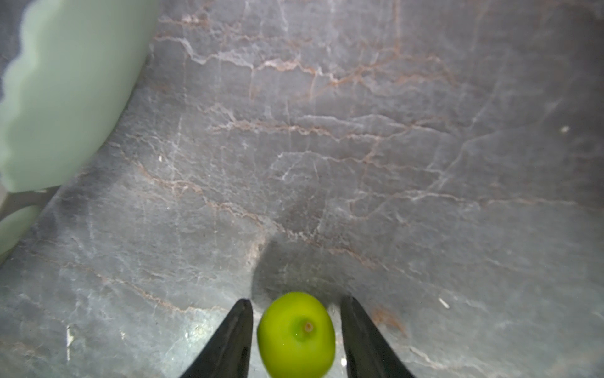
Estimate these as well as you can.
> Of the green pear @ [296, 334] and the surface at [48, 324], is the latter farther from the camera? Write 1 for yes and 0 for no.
1
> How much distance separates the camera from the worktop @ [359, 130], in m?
Approx. 0.081 m.
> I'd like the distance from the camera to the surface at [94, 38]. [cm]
Approx. 6.3 cm.
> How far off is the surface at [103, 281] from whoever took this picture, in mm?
Approx. 116 mm.
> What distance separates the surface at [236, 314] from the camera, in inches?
Approx. 3.2 in.
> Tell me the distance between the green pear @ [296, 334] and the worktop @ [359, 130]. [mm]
Approx. 76 mm.
